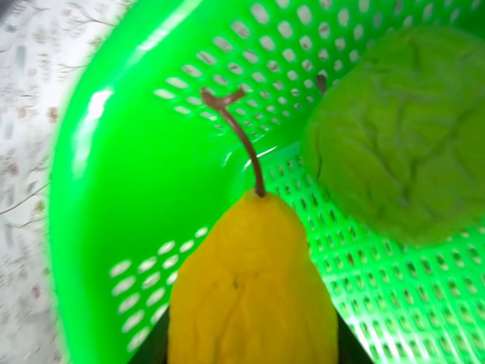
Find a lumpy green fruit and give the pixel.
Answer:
(420, 137)

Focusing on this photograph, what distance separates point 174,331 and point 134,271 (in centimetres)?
5.8

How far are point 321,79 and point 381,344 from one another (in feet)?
0.444

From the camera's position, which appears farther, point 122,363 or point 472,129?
point 122,363

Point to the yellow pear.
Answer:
(252, 294)

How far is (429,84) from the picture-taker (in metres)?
0.060

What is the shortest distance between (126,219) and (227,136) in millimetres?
61

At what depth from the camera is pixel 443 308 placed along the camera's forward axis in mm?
118

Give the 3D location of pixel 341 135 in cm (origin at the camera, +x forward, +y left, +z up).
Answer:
(7.0, -3.0, 1.3)

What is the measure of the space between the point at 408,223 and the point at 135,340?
4.45 inches

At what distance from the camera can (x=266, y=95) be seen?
10.7cm

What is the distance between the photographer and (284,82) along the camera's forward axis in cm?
10.2

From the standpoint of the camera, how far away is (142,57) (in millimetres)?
75

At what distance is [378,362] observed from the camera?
64mm

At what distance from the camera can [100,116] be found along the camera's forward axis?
8.9 centimetres

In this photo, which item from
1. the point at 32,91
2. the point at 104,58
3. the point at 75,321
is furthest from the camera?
the point at 32,91

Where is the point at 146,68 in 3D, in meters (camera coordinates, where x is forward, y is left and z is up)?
(0.078, 0.031, 0.034)

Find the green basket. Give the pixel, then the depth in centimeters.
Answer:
(115, 167), 10.4 centimeters

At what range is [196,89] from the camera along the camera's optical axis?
0.092m

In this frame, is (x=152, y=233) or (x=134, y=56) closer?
(x=134, y=56)
